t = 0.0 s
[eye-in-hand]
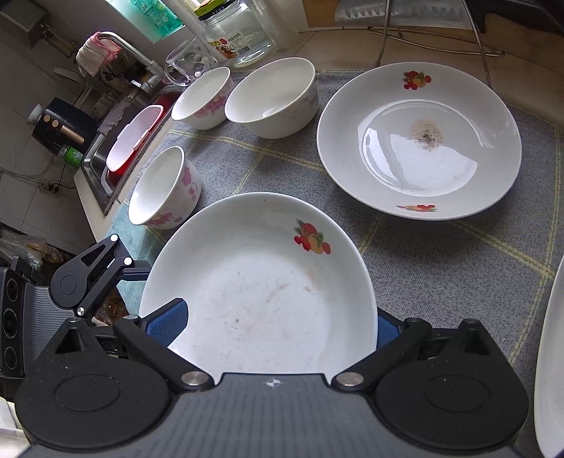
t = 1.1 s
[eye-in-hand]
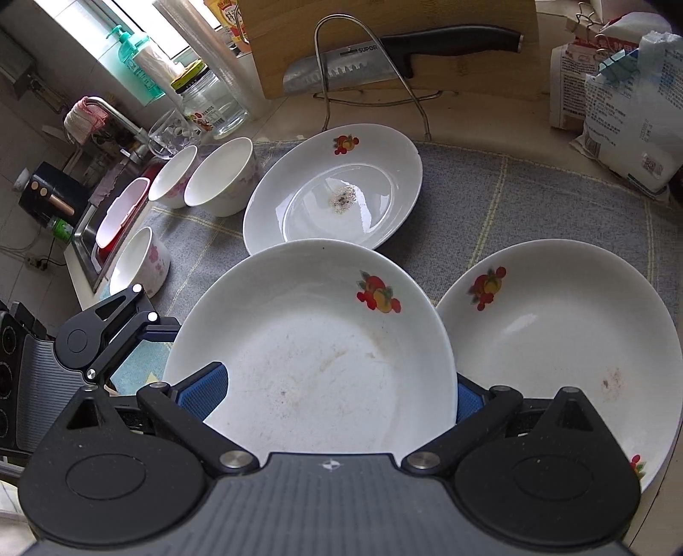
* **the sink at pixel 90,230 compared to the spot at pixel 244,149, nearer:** The spot at pixel 244,149
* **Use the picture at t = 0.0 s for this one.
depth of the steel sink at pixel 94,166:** 809 mm
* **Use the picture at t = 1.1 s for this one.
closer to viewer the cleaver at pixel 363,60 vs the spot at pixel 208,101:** The cleaver at pixel 363,60
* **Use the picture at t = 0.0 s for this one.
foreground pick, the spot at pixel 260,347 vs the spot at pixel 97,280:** The spot at pixel 260,347
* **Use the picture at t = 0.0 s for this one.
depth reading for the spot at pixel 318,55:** 324 mm
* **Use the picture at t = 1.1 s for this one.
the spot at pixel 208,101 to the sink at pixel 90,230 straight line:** 814 mm
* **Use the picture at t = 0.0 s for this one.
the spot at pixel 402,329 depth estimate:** 87 mm
